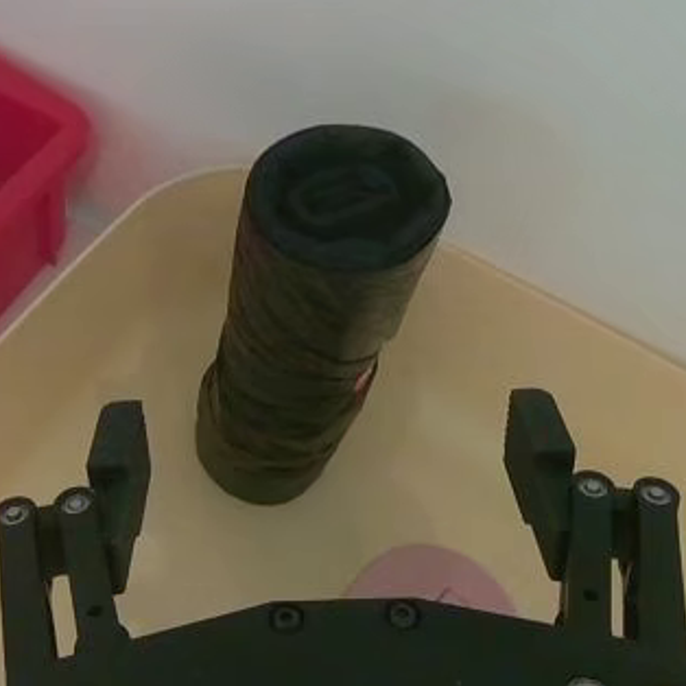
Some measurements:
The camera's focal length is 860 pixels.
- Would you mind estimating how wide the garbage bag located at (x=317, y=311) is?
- ~4.4 centimetres
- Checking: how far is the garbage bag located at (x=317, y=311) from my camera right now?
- ~20.5 centimetres
